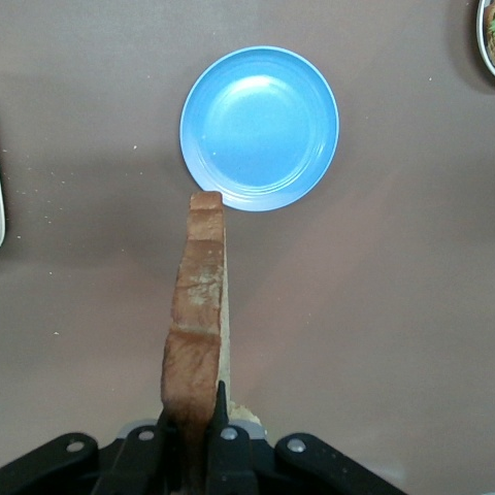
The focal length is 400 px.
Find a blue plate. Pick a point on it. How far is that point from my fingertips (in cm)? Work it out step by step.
Where the fingertips would meet: pixel (198, 402), depth ≈ 16.4 cm
Blue plate: pixel (259, 119), depth ≈ 50.1 cm
Ahead = object depth − fingertip depth = 50.1 − 16.4 = 33.7 cm
Right of the fingertips ≈ 5.6 cm
Down from the fingertips ≈ -22.9 cm
Straight-line distance = √(ahead² + right² + down²) = √(33.7² + 5.6² + (-22.9)²) = 41.1 cm
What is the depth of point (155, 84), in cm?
47.6
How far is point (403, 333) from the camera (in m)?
0.677
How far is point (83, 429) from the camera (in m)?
0.676
